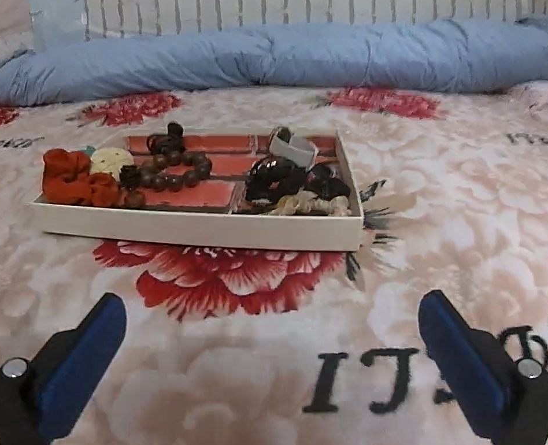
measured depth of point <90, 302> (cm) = 25.1
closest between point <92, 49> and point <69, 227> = point <69, 227>
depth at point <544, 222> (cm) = 30.4
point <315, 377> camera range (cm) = 20.1
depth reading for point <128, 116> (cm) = 69.9
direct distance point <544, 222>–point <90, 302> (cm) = 44.4
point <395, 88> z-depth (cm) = 81.7
